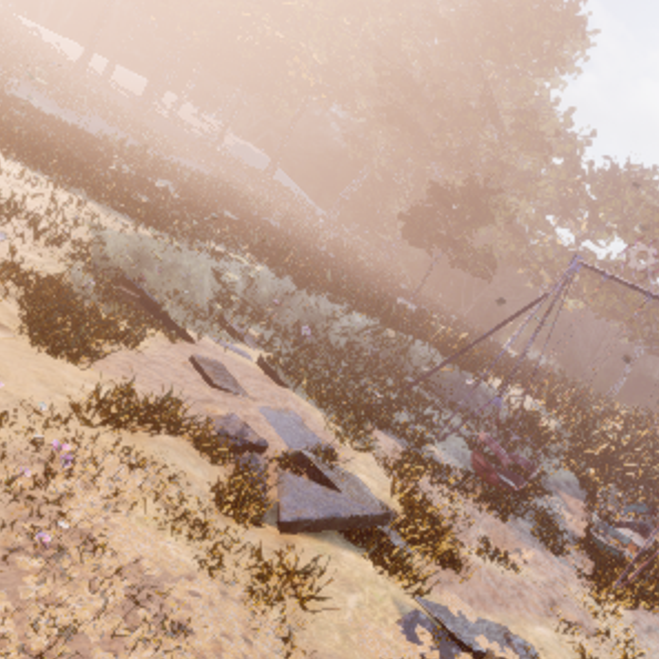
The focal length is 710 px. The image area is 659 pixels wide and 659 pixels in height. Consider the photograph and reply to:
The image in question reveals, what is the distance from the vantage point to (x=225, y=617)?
703 cm

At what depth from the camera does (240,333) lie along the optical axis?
1831 cm

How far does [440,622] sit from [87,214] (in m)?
13.0

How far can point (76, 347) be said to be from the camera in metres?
11.4

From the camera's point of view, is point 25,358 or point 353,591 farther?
point 25,358

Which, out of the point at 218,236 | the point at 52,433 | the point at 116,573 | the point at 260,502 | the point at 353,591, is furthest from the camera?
the point at 218,236

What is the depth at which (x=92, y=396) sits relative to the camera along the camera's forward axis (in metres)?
9.56

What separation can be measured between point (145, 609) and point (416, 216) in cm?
3882

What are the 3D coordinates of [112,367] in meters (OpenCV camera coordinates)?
(-3.57, 0.58, 12.47)

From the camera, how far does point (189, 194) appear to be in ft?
108

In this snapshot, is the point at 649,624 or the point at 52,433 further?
the point at 649,624

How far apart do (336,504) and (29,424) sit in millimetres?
4275

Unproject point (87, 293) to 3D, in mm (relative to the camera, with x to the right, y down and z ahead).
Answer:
(-4513, -731, 14108)

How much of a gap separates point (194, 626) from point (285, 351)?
1338cm

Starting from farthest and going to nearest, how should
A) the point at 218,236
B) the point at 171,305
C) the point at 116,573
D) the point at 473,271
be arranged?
1. the point at 473,271
2. the point at 218,236
3. the point at 171,305
4. the point at 116,573

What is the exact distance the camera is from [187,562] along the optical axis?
758 centimetres

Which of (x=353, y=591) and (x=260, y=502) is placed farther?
(x=260, y=502)

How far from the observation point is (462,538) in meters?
13.7

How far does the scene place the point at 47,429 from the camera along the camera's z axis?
8.71 m

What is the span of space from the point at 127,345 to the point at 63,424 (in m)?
4.62

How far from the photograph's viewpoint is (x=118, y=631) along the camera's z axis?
6.11 meters

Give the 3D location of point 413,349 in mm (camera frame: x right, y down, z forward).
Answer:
(3311, 687, 26866)

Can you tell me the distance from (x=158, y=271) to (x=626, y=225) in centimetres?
5206
